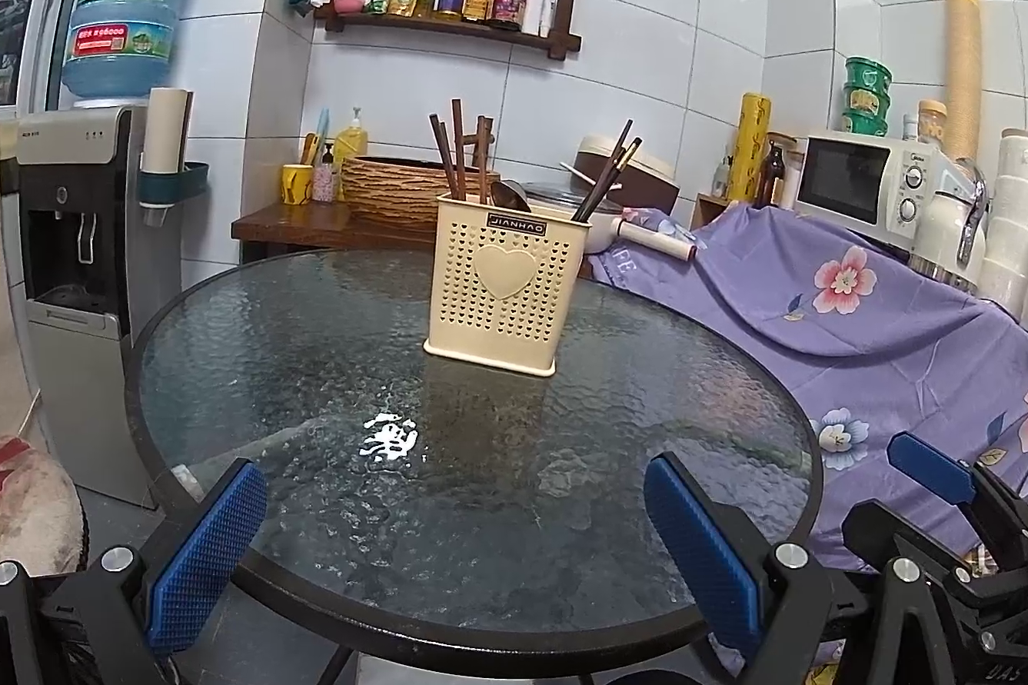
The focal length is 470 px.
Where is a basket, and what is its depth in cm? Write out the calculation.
Pixel: (506, 269)
Opposite edges: (485, 365), (513, 210)
Apparent size = sqrt((513 - 485)**2 + (365 - 210)**2) = 158 px
Physical size ~ 15.5 cm
Distance = focal length * physical size / apparent size = 470 * 15.5 / 158 = 46.1 cm
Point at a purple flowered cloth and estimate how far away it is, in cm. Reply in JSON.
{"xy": [796, 269], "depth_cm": 87.3}
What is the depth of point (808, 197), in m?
0.958
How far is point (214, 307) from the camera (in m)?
0.503
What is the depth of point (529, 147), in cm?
133.9
